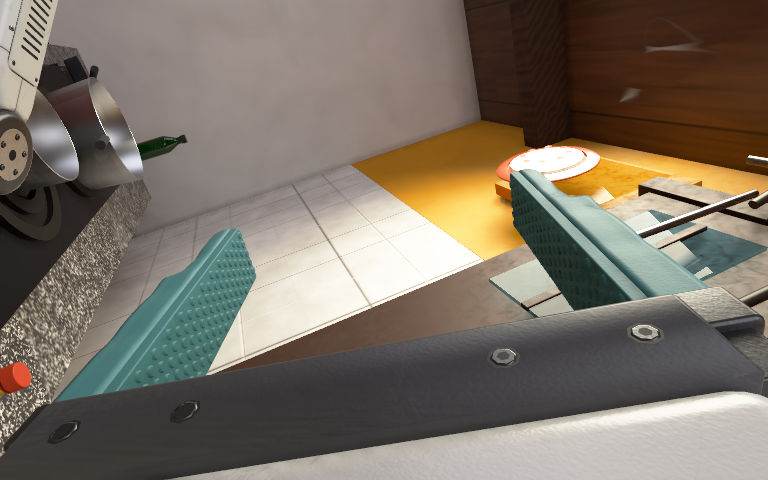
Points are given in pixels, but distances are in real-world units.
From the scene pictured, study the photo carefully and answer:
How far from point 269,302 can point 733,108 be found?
172.4 cm

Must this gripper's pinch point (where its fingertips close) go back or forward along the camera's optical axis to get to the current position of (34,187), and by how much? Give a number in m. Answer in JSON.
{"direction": "forward", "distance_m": 0.728}

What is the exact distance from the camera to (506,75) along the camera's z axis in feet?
8.75

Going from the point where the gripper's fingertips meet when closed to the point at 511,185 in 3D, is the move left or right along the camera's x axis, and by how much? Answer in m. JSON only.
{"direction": "right", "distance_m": 0.052}

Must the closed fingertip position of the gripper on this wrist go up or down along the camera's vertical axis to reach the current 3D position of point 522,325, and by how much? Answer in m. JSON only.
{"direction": "down", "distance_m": 0.019}

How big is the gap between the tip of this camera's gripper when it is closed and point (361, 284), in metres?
1.35

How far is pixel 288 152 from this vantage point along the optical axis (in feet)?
9.09

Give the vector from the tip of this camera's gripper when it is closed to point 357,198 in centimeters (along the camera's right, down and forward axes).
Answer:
(-13.3, -20.8, 212.1)

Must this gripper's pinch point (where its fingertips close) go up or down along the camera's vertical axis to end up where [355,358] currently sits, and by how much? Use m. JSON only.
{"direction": "down", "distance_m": 0.025}

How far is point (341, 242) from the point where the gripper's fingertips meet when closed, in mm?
1693

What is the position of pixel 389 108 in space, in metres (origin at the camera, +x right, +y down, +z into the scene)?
(0.035, -0.845, 2.887)

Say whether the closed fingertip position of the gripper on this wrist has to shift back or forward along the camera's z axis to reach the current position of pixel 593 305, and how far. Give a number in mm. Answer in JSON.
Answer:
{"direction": "back", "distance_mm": 75}

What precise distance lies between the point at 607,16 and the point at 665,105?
44.9cm

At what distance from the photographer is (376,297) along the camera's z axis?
1.43 m

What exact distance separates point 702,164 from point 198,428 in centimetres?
206.7

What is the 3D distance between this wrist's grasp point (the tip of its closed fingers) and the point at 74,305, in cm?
119.5

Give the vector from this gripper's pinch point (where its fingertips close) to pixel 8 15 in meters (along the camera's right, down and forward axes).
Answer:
(-0.303, -0.177, 0.180)

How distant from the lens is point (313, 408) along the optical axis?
0.216ft

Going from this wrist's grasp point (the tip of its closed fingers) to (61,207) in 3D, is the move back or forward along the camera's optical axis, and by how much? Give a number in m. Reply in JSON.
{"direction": "forward", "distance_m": 0.925}

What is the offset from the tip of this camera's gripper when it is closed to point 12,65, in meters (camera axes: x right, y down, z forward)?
(-0.306, -0.140, 0.187)
